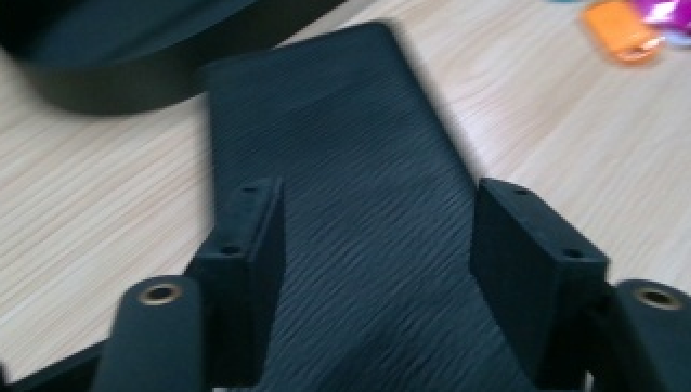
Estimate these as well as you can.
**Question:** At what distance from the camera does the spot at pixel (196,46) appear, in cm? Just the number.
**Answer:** 21

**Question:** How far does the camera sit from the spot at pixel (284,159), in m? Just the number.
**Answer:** 0.19

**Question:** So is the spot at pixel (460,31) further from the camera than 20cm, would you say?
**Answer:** Yes

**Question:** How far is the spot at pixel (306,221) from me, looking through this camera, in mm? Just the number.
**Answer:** 170

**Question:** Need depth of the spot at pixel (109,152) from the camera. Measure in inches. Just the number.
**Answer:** 8

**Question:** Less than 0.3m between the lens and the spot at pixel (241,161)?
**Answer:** Yes

